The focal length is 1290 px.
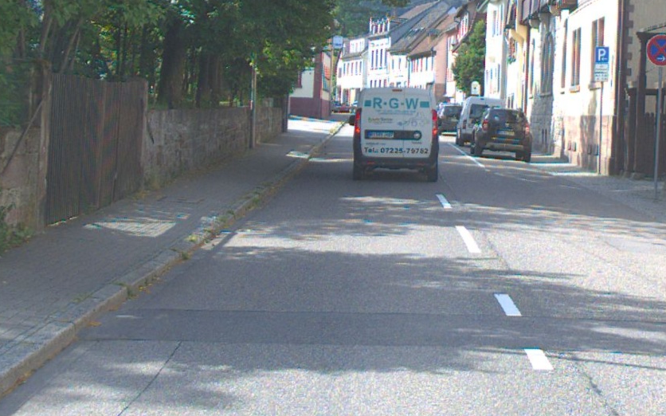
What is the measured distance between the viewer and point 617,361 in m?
7.80

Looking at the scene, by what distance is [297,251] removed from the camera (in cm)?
1309

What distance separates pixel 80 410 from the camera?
21.6ft

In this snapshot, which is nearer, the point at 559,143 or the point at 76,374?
the point at 76,374

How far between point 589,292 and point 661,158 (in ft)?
70.4

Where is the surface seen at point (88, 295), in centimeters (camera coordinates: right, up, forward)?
(-174, -59, 941)

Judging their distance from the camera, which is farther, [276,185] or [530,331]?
[276,185]

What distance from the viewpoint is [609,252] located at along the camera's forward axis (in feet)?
45.2

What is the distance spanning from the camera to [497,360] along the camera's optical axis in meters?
7.75

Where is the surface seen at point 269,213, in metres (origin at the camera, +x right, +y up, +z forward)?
(-0.85, -0.07, 17.64)

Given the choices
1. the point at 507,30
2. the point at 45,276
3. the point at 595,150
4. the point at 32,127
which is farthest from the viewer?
the point at 507,30

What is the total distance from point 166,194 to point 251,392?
37.9ft

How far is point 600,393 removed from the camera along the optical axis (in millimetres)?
6780

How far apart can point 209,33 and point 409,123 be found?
4705 millimetres

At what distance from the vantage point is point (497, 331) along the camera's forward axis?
869 centimetres

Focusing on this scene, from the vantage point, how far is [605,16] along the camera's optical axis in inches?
1356

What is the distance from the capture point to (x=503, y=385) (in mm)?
7045

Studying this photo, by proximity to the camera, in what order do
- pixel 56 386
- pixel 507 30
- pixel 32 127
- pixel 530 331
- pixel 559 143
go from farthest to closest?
pixel 507 30, pixel 559 143, pixel 32 127, pixel 530 331, pixel 56 386

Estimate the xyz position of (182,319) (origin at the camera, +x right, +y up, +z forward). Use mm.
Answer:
(-1040, -726, 9063)

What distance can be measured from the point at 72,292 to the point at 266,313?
145cm

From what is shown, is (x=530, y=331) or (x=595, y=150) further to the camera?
(x=595, y=150)

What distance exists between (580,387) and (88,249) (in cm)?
600

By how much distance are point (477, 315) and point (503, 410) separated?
112 inches
